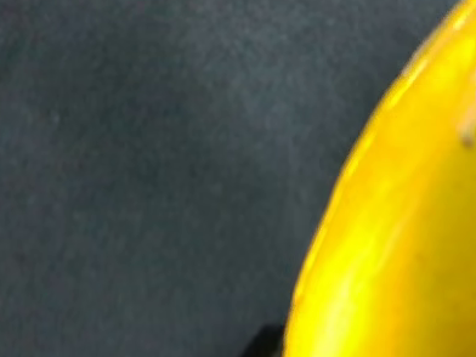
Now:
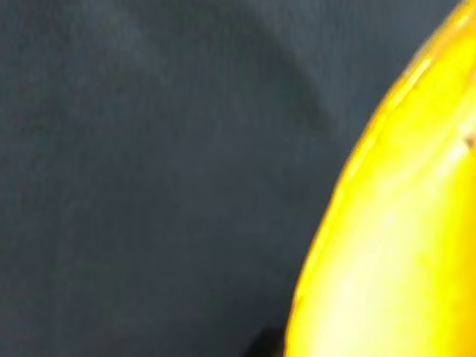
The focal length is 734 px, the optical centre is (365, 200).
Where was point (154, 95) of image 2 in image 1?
[59, 261]
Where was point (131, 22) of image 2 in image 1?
[67, 150]
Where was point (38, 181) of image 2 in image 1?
out of view
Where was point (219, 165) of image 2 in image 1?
out of view
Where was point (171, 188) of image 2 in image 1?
out of view
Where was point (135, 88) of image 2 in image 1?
[32, 240]
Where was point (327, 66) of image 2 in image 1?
hidden
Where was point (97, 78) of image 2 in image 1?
out of view
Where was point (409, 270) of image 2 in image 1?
moved
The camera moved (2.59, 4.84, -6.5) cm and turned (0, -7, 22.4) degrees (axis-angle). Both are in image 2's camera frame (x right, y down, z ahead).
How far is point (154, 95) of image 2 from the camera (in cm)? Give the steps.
Match in image 1: (59, 261)
Lens distortion: small
Without the rotation = (59, 261) rotated by (0, 7, -22.4) degrees = (201, 349)
Shift in y = 349 - 95 = 254 px
Pixels from centre = 349 - 200 = 149 px
Depth = (focal length * move down - pixels from centre * move ahead) / shift = (734 * 4.84 - 149 * (-6.5)) / 254 = (3552.56 - (-968.5)) / 254 = 4521.06 / 254 = 17.8 cm
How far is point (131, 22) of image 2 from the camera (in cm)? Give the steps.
Match in image 1: (67, 150)
Lens distortion: small
Without the rotation = (67, 150) rotated by (0, 7, -22.4) degrees = (168, 248)
Shift in y = 248 - 22 = 226 px
Pixels from centre = 248 - 200 = 48 px
Depth = (focal length * move down - pixels from centre * move ahead) / shift = (734 * 4.84 - 48 * (-6.5)) / 226 = (3552.56 - (-312)) / 226 = 3864.56 / 226 = 17.1 cm
